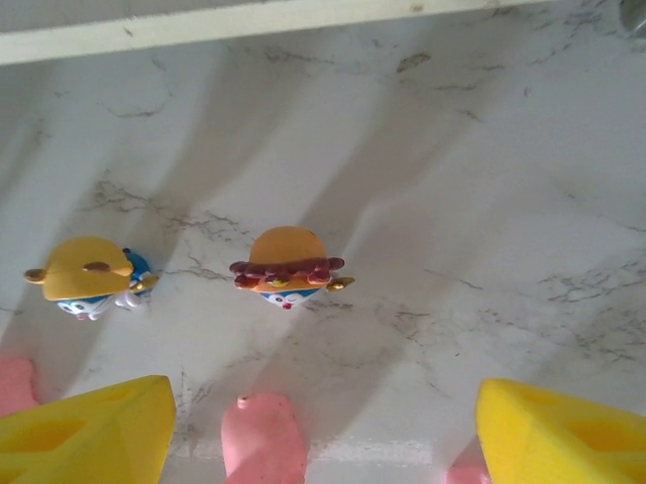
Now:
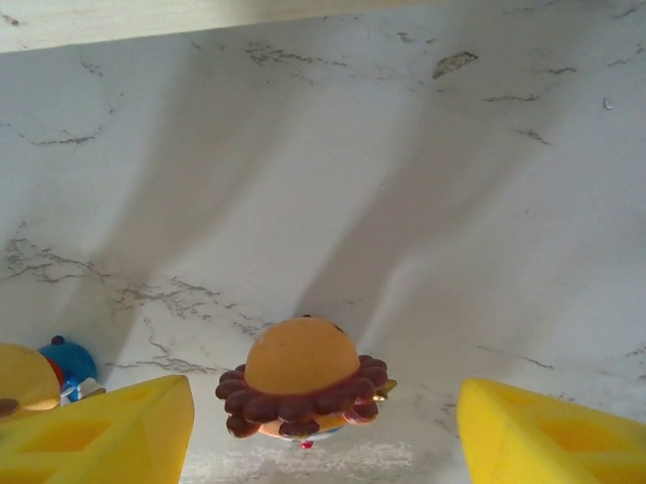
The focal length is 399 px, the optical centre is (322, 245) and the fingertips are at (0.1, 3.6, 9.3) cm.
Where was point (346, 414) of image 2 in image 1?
[309, 277]
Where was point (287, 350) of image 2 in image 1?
[274, 239]
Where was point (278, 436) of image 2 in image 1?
[266, 290]
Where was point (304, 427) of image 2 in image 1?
[280, 278]
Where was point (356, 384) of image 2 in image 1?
[317, 261]
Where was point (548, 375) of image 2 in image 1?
[478, 295]
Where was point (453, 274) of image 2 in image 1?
[408, 215]
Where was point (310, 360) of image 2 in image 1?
[288, 244]
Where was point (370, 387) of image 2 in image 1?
[326, 262]
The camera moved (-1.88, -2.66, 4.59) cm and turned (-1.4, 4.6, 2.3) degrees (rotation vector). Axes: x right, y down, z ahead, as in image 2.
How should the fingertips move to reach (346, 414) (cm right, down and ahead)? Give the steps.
In image 1: (309, 277)
Lens distortion: small
With the camera's turn undone = (309, 277) rotated by (1.4, -4.6, -2.3) degrees = (278, 269)
Parallax in y = 269 - 414 = -145 px
Pixels from centre = 269 - 245 = 24 px
Depth = (focal length · move down - pixels from centre · move ahead) / parallax = (399 · (-2.66) - 24 · 4.59) / (-145) = (-1061.34 - 110.16) / (-145) = -1171.5 / (-145) = 8.1 cm
Right of the camera = (x - centre x) · depth / focal length = (346 - 322) · 8.1 / 399 = 0.5 cm
Down from the camera = (y - centre y) · depth / focal length = (414 - 245) · 8.1 / 399 = 3.4 cm
From the fingertips = (right, down, depth) - fingertips = (0.5, 3.4, 8.1) - (0.1, 3.6, 9.3) = (0.4, -0.2, -1.2) cm
Between the fingers? yes
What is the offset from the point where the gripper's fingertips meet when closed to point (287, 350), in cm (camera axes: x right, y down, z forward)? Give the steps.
In image 1: (274, 239)
Lens distortion: small
With the camera's turn undone = (274, 239) rotated by (1.4, -4.6, -2.3) degrees = (241, 232)
Parallax in y = 232 - 350 = -118 px
Pixels from centre = 232 - 245 = -13 px
Depth = (focal length · move down - pixels from centre · move ahead) / parallax = (399 · (-2.66) - (-13) · 4.59) / (-118) = (-1061.34 - (-59.67)) / (-118) = -1001.67 / (-118) = 8.5 cm
Right of the camera = (x - centre x) · depth / focal length = (287 - 322) · 8.5 / 399 = -0.7 cm
Down from the camera = (y - centre y) · depth / focal length = (350 - 245) · 8.5 / 399 = 2.2 cm
From the fingertips = (right, down, depth) - fingertips = (-0.7, 2.2, 8.5) - (0.1, 3.6, 9.3) = (-0.8, -1.4, -0.8) cm
Between the fingers? maybe
